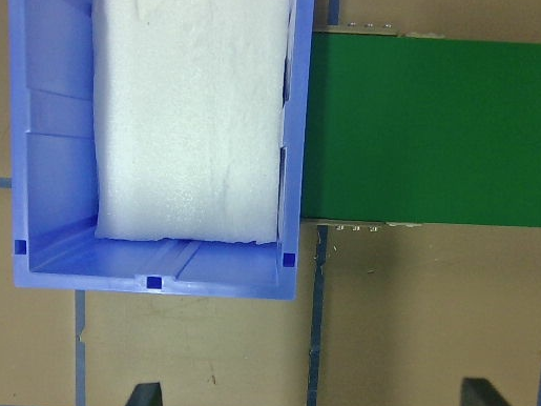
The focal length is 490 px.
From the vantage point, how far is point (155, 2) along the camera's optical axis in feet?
1.402

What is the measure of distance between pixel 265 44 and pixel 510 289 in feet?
1.109

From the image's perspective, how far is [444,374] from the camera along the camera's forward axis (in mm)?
498

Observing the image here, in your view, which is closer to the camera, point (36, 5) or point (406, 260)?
point (36, 5)

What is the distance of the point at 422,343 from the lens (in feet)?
1.620

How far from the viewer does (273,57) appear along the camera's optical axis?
0.430 metres

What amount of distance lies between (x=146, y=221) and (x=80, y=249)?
63 millimetres

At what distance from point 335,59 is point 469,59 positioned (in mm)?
107

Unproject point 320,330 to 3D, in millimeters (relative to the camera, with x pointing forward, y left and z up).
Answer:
(492, -51, -130)

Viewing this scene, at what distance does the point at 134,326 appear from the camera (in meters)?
0.492

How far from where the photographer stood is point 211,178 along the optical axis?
0.442 metres

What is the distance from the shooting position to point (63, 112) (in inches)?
15.23

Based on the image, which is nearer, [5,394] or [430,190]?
[430,190]

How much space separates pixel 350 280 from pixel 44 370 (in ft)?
1.075

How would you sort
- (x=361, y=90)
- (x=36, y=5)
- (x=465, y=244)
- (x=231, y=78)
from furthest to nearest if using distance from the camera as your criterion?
(x=465, y=244), (x=231, y=78), (x=361, y=90), (x=36, y=5)

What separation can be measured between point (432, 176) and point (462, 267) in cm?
13.3

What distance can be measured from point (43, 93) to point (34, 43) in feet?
0.111

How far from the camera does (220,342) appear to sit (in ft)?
1.620

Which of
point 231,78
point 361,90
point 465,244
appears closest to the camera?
point 361,90

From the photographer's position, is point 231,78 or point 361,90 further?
point 231,78

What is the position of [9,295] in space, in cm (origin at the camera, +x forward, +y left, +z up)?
(48.8, 26.3, -9.3)

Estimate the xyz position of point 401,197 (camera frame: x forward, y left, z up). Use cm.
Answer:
(40.4, -10.9, 0.5)

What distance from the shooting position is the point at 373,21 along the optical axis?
0.459m
